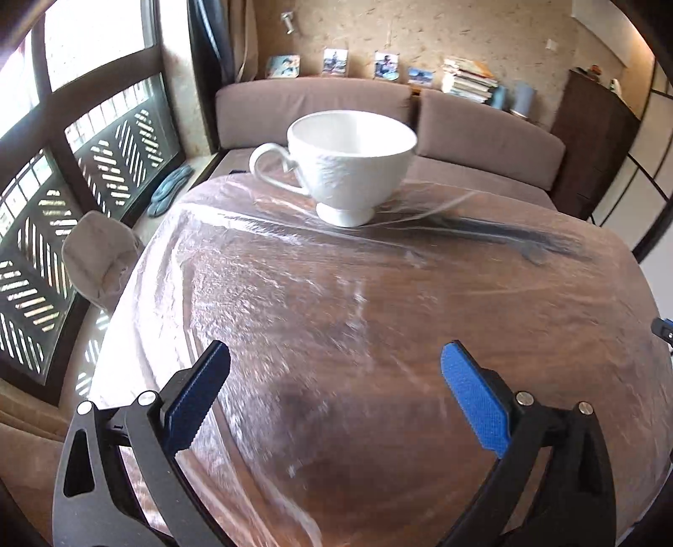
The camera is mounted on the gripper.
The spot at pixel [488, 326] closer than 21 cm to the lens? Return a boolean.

true

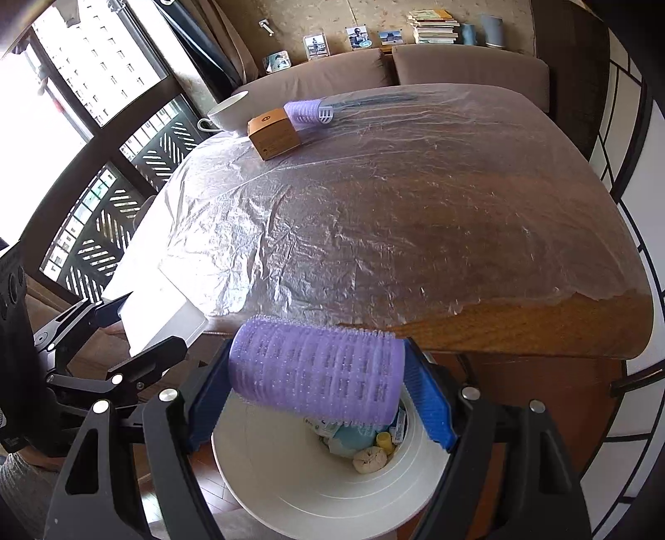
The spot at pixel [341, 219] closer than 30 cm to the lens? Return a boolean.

true

